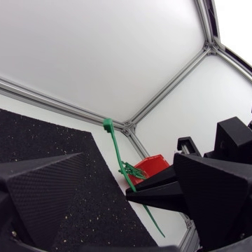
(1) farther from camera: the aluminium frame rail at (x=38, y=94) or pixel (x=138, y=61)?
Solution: pixel (x=138, y=61)
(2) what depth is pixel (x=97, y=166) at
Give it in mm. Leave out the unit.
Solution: 519
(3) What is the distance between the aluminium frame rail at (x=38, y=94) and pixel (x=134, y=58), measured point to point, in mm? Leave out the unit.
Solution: 412
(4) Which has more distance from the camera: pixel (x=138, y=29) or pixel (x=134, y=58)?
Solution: pixel (x=134, y=58)
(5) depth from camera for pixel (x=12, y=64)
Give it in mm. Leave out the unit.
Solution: 375
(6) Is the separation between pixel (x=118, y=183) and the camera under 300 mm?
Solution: No
